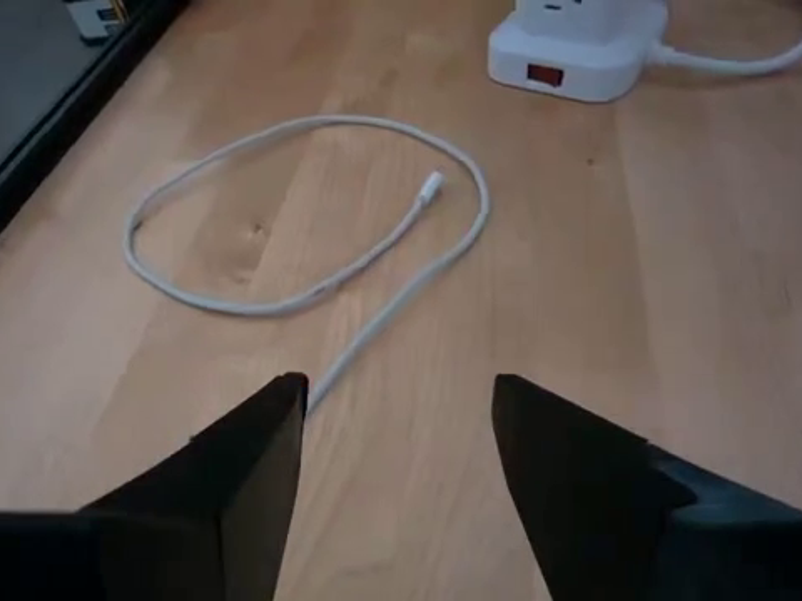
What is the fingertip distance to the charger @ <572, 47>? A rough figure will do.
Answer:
Approximately 27 cm.
